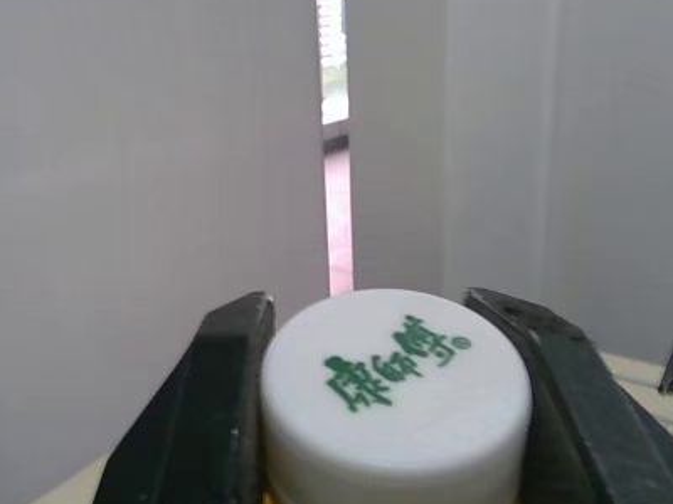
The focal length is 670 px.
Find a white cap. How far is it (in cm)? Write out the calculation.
Pixel: (397, 395)
Endpoints: (264, 435), (525, 435)
Span in pixels = 525 - 264 = 261 px
Physical span: about 2.7 cm
Distance from the camera = focal length * physical span / span in pixels = 670 * 2.7 / 261 = 6.9 cm
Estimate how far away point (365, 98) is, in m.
1.075
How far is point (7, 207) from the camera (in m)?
0.731
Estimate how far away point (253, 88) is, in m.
0.970
